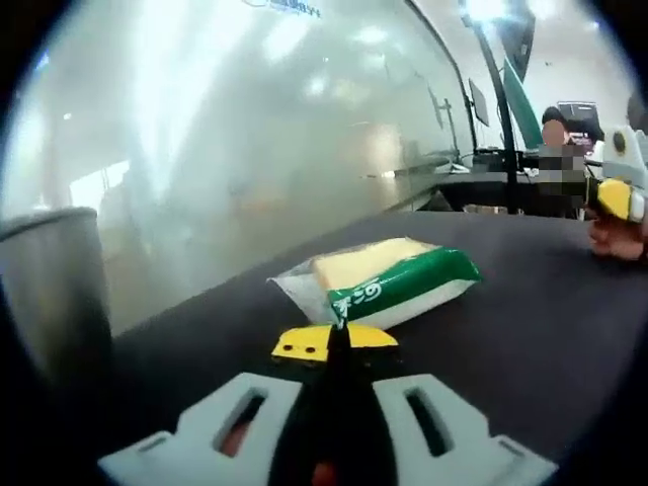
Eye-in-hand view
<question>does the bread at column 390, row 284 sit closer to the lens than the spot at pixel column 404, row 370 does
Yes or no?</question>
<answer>no</answer>
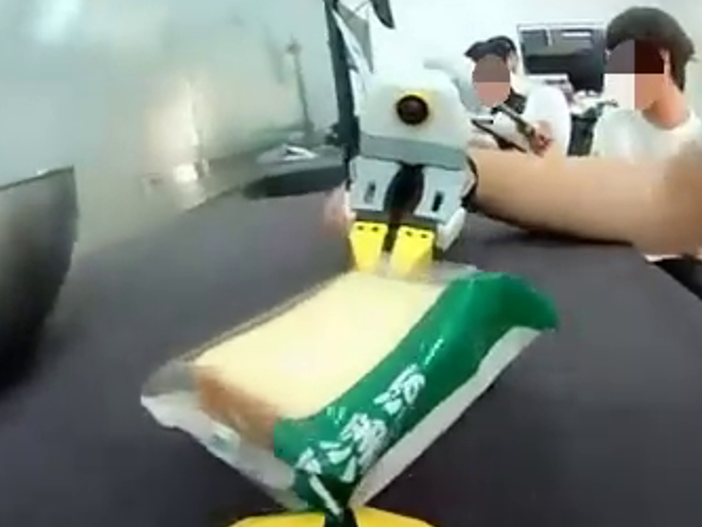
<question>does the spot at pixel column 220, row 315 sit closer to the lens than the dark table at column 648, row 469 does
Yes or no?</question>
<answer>no</answer>
